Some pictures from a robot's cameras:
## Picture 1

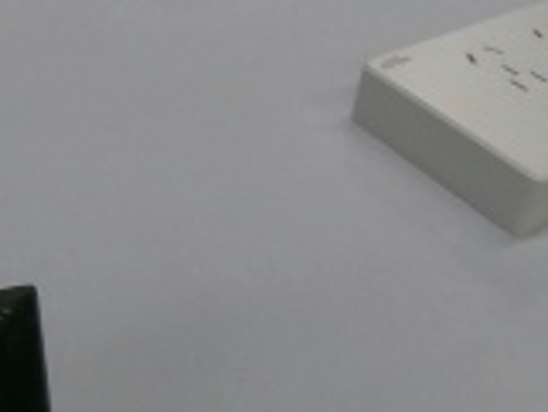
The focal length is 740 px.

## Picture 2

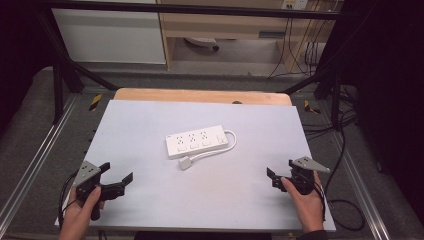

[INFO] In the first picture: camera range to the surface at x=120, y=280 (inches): 8
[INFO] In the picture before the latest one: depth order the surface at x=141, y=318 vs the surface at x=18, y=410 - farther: surface at x=141, y=318
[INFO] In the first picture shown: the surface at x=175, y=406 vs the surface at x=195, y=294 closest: surface at x=175, y=406
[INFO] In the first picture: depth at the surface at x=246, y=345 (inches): 8
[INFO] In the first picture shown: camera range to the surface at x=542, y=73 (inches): 11
